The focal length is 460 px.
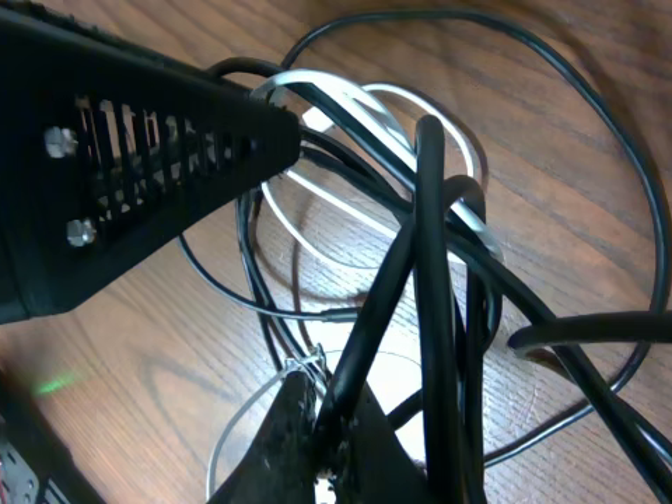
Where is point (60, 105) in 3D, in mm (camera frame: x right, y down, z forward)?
(-57, -30, 90)

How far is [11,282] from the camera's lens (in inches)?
3.86

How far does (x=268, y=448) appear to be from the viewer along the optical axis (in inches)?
2.48

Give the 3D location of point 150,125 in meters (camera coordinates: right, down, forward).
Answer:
(-0.046, -0.031, 0.111)

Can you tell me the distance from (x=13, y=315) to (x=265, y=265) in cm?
18.2

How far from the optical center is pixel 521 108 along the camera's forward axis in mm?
204

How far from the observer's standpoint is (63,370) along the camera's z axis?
40.8 cm

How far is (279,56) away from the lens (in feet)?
0.840

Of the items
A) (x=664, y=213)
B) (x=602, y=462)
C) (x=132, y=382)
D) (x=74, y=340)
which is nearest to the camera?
(x=664, y=213)

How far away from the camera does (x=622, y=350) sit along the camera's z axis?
0.652ft

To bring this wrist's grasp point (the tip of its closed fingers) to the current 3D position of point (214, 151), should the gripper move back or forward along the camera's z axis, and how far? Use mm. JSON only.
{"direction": "forward", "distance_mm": 28}

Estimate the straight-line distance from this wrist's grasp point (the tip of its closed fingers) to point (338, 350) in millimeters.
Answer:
171

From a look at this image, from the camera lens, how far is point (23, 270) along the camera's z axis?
0.098 metres

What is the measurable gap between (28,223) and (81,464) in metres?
0.419

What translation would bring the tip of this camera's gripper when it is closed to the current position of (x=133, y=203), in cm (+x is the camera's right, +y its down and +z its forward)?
(-4.7, -4.7, 1.8)

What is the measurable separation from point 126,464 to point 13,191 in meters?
0.367

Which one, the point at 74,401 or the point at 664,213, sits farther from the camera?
the point at 74,401

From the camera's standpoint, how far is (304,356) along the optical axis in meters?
0.276

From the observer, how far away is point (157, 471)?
0.361 metres

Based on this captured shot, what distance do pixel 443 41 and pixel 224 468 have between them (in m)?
0.305

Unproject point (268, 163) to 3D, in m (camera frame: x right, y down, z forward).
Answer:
(-0.020, -0.026, 0.133)

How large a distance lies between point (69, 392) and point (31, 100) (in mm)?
406

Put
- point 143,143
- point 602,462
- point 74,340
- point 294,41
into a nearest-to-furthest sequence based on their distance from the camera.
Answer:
point 143,143, point 602,462, point 294,41, point 74,340

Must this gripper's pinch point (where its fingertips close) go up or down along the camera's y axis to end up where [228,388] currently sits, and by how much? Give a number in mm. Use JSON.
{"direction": "down", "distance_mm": 60}

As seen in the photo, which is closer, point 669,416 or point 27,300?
point 27,300

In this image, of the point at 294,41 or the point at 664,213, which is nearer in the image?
the point at 664,213
